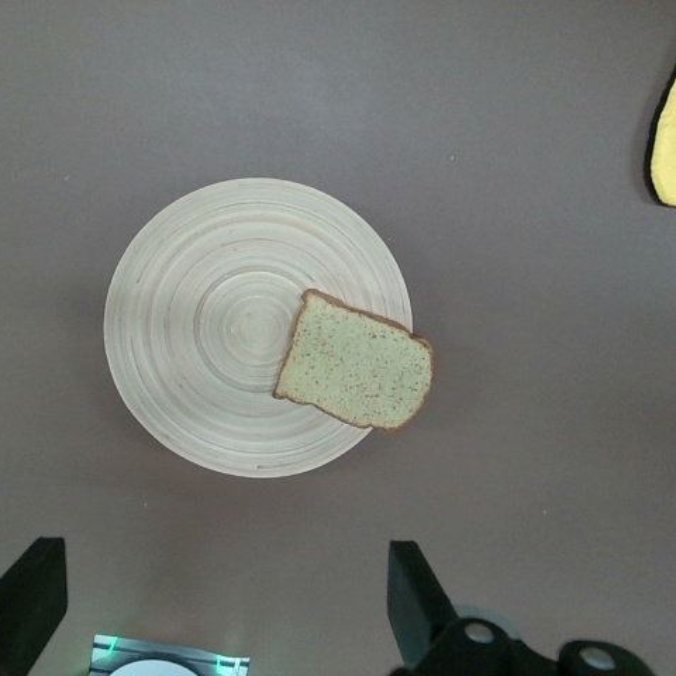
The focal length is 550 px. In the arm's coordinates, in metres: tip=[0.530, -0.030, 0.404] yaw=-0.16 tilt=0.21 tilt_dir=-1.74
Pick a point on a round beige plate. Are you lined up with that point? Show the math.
Round beige plate: pixel (209, 285)
Where the gripper would land: (255, 289)
Offset right in the image: about -0.046 m
Offset up in the image: about 0.006 m
Image right, in the arm's axes = (cos(yaw), sin(yaw)) = (cos(-0.16), sin(-0.16)) = (0.987, -0.159)
Image up, in the arm's axes = (-sin(yaw), cos(yaw)) = (0.159, 0.987)
Move = offset right * image right + offset up * image up = -0.046 * (0.987, -0.159) + 0.006 * (0.159, 0.987) = (-0.044, 0.013) m
Target = tip + move = (0.530, -0.030) + (-0.044, 0.013) = (0.486, -0.017) m
Distance to move = sqrt((-0.044)^2 + 0.013^2) = 0.046 m
Lined up (within 0.02 m)? 0.046 >= 0.02, so no
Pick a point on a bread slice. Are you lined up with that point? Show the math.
Bread slice: pixel (355, 365)
Where the gripper would land: (255, 289)
Offset right in the image: about 0.097 m
Offset up in the image: about -0.068 m
Image right, in the arm's axes = (cos(yaw), sin(yaw)) = (cos(-0.16), sin(-0.16)) = (0.987, -0.159)
Image up, in the arm's axes = (-sin(yaw), cos(yaw)) = (0.159, 0.987)
Move = offset right * image right + offset up * image up = 0.097 * (0.987, -0.159) + (-0.068) * (0.159, 0.987) = (0.085, -0.083) m
Target = tip + move = (0.530, -0.030) + (0.085, -0.083) = (0.615, -0.113) m
Distance to move = sqrt(0.085^2 + (-0.083)^2) = 0.119 m
Lined up (within 0.02 m)? 0.119 >= 0.02, so no
